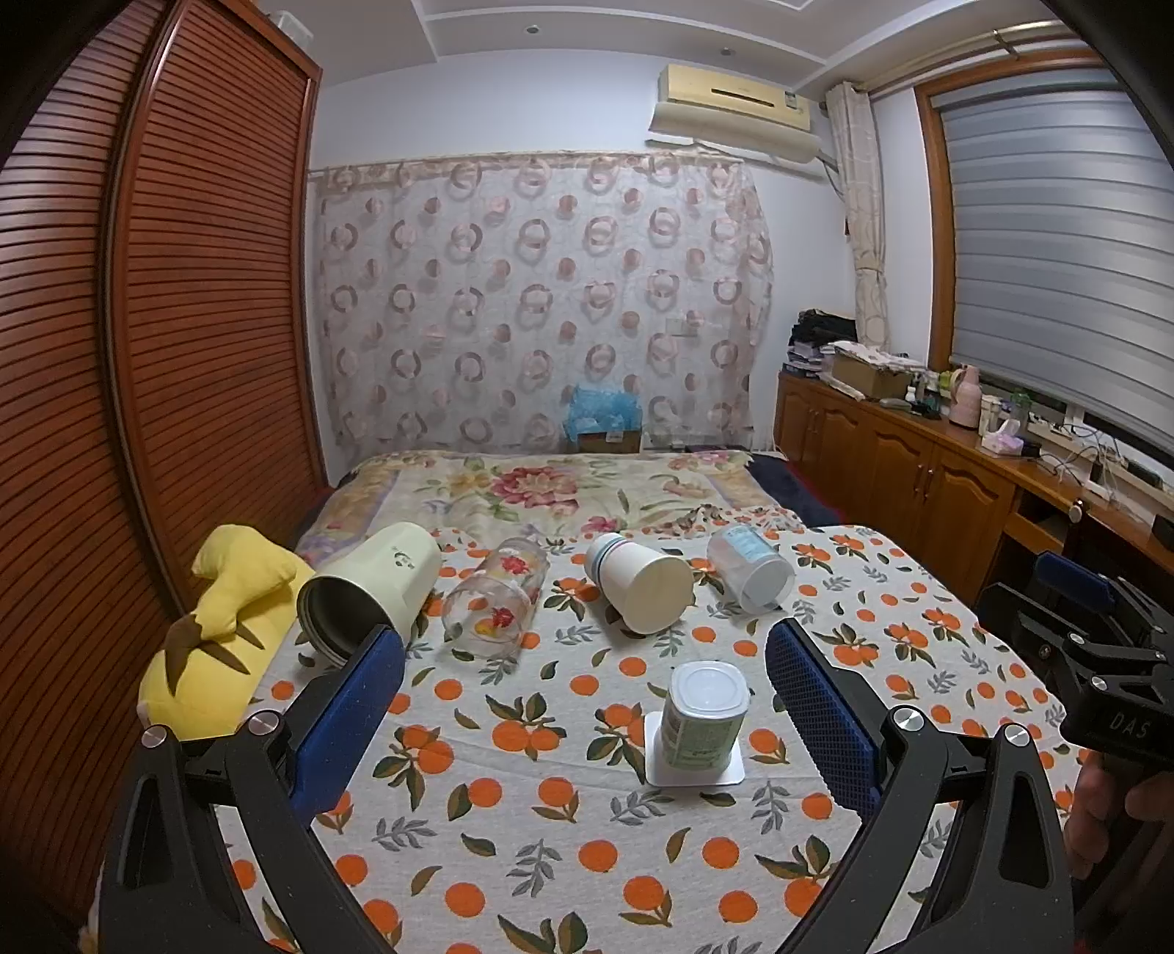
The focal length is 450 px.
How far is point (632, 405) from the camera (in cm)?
219.0
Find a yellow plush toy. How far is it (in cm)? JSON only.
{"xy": [221, 632], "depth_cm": 40.6}
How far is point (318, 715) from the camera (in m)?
0.07
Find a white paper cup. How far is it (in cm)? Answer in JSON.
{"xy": [640, 584], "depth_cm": 34.5}
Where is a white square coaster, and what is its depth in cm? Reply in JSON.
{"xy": [685, 777], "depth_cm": 23.6}
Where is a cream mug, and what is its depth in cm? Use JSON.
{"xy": [371, 593], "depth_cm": 28.1}
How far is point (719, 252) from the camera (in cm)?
196.4
